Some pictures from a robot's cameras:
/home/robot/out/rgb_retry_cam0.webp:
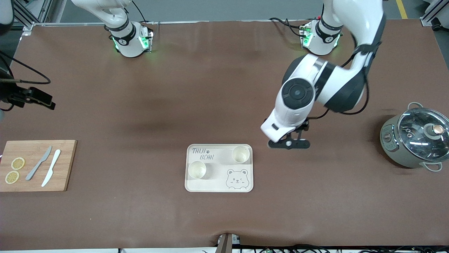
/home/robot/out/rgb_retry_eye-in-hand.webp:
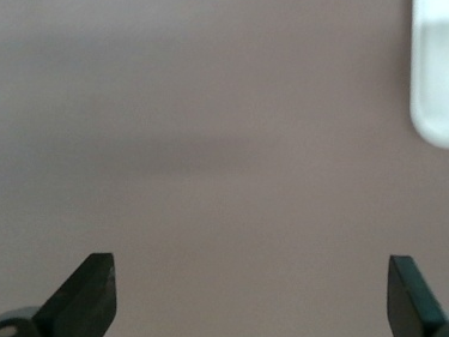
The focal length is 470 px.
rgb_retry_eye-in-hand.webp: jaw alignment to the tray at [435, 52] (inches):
5.1 right and 3.4 up
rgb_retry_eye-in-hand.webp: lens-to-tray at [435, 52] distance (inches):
13.9
